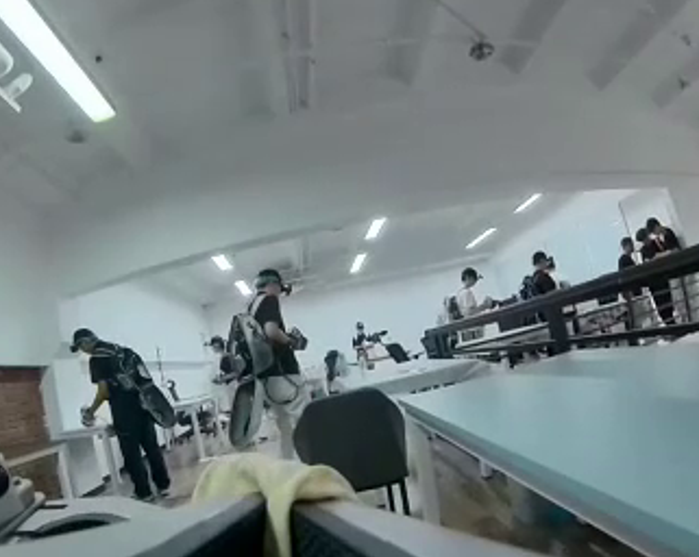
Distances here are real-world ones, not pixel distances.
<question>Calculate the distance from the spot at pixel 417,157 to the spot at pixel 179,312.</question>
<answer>4.52m</answer>
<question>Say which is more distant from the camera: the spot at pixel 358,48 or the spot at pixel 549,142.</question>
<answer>the spot at pixel 549,142</answer>
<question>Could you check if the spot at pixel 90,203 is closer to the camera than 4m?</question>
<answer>yes</answer>
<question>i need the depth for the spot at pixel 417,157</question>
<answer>3.38m</answer>
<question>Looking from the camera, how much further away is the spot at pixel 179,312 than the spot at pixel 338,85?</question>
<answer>2.02m</answer>
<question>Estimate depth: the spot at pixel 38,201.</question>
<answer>2.50m</answer>
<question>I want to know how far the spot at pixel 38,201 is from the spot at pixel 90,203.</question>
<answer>0.59m</answer>
